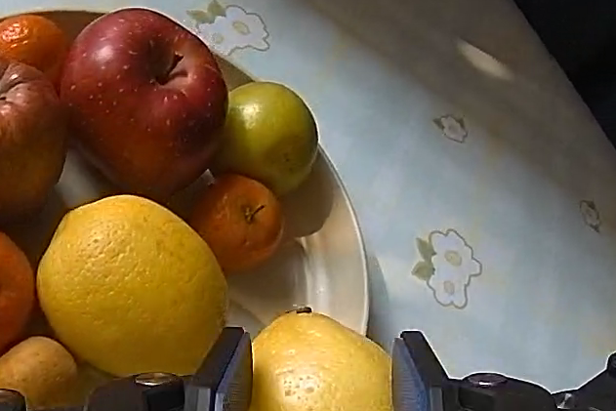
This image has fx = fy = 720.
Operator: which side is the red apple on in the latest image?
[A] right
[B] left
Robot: B
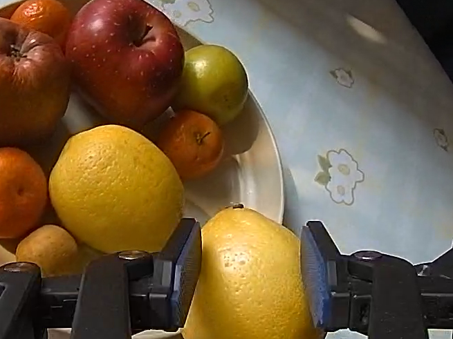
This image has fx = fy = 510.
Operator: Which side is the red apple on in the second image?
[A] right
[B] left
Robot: B
